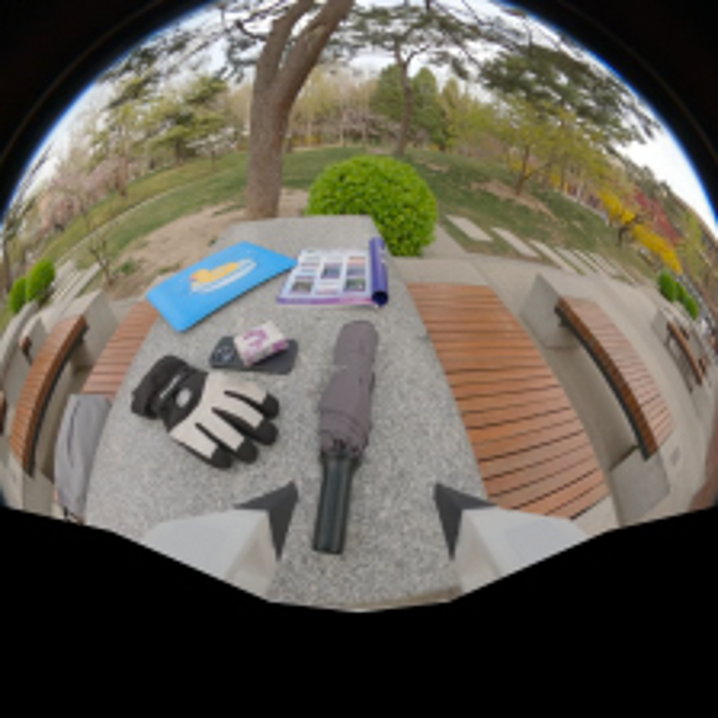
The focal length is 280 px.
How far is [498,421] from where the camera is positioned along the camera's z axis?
30.61 inches

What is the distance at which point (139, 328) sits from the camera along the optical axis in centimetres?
101.7

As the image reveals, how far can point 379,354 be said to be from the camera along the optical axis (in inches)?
18.45

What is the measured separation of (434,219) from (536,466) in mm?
1889

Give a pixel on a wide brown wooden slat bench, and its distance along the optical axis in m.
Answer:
(511, 402), 0.829 m

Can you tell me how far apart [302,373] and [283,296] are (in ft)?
0.718

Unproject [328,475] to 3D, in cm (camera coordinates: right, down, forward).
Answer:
(-3.3, 12.4, 28.2)

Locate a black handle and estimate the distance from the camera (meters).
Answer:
[331, 504], 0.258 meters

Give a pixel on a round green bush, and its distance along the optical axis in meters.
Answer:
[373, 200], 1.650 meters

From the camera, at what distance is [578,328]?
1315mm

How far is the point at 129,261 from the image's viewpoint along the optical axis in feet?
7.635

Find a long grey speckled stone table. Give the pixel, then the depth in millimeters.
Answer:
[402, 434], 361 millimeters

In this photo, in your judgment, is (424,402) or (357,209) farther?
(357,209)

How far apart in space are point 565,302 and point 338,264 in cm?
157.5

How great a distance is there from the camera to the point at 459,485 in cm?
30.7

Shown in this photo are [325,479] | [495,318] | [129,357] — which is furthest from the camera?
[495,318]

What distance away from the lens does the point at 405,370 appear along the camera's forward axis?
17.60 inches

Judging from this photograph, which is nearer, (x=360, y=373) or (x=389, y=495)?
(x=389, y=495)

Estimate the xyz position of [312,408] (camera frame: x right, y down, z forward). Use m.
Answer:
(-0.065, 0.067, 0.383)

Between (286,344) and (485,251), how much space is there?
3.055 m

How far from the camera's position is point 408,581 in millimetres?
221
